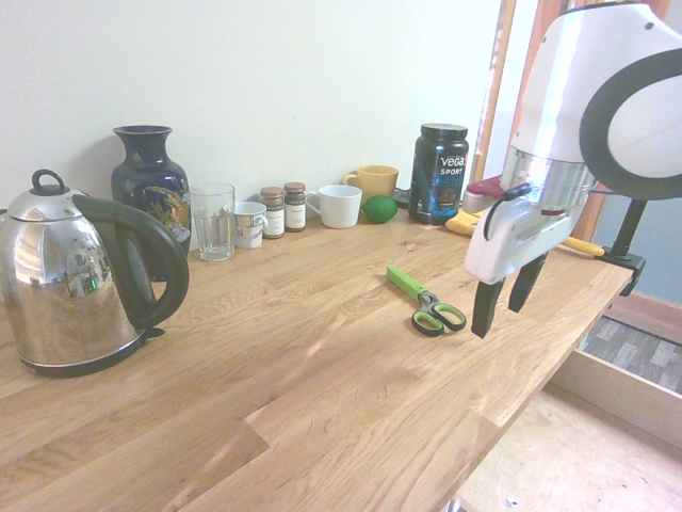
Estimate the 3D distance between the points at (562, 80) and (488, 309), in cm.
25.0
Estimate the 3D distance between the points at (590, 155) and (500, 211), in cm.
9.8
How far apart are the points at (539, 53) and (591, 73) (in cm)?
5.6
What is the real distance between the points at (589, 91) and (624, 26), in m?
0.053
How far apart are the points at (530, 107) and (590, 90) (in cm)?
5.3
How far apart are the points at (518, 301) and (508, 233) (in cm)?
19.4
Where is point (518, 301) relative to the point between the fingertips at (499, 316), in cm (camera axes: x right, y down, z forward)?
3.3, -1.8, 1.7
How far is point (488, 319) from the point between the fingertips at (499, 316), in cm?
5.8
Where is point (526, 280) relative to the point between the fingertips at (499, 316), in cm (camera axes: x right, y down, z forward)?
3.6, -4.8, -0.1
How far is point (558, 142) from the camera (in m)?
0.391
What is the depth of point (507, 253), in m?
0.418
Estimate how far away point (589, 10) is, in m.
0.348
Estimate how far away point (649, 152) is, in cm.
27.6
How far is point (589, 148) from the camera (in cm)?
31.3
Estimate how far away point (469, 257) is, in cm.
42.9
